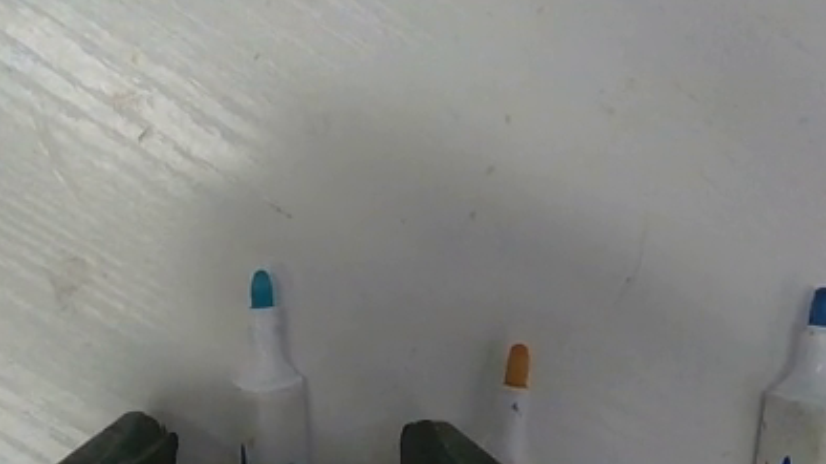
If the picture were mirrored vertically, on which side of the blue cap located at (820, 307) would the orange-tipped pen located at (518, 360) show up, right or left? Left.
What sign is the blue cap located at (820, 307)'s horizontal offset from centre if rightward counts as positive, positive or negative? Positive.
